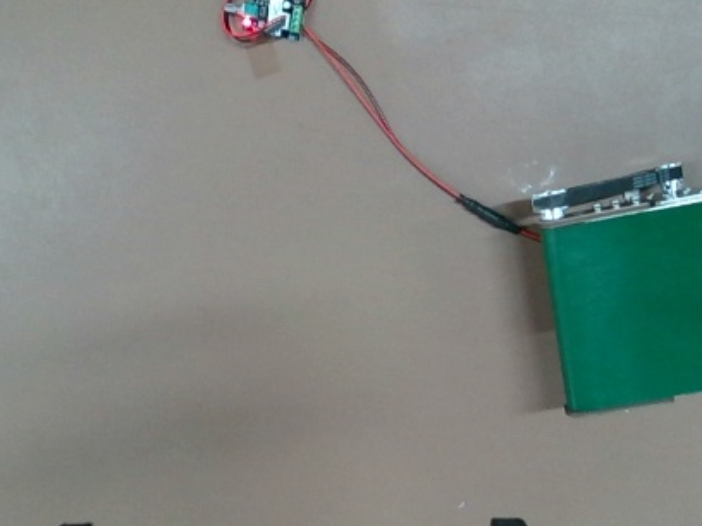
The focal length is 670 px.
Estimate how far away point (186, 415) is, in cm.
62.0
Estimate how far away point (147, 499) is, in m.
0.639
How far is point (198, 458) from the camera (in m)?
0.628
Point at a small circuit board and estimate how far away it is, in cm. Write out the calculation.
Location: (267, 6)
Edges: (243, 8), (302, 19)
Span in pixels = sqrt((302 - 243)^2 + (19 - 8)^2) = 60 px
True span ≈ 4.9 cm
Distance from the camera = focal length * true span / span in pixels = 670 * 4.9 / 60 = 54.7 cm
